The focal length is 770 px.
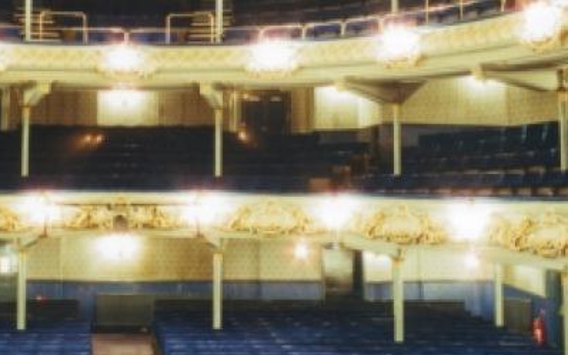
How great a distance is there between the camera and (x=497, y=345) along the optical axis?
1684 centimetres

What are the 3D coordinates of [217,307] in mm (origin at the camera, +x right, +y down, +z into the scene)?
(-1644, 3137, 18692)

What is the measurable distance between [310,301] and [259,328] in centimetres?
416

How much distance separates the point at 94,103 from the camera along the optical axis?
23.0 meters

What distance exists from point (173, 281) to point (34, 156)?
5.55 metres

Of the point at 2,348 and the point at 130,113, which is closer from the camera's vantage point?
the point at 2,348

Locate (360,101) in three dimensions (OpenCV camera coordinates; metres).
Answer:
(2.16, -2.22, 22.74)

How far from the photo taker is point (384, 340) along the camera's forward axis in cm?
1742

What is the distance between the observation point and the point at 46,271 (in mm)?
21792

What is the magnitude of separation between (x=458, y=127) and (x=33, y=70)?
462 inches

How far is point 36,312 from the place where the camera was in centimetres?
2074

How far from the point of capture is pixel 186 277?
74.0 ft

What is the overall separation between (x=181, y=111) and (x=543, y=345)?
12.0 meters

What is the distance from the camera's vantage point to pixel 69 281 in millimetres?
21913

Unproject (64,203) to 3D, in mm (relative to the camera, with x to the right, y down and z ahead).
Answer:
(-5225, 619, 17800)

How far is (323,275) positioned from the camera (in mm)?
23103

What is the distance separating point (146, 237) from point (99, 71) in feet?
19.2

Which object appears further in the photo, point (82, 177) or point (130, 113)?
point (130, 113)

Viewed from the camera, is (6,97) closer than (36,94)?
No

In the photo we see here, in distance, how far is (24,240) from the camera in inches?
693

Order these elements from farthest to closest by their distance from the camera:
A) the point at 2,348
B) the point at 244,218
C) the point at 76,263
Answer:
the point at 76,263 > the point at 244,218 > the point at 2,348

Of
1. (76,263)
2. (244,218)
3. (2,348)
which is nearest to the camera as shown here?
(2,348)

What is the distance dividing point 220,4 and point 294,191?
210 inches
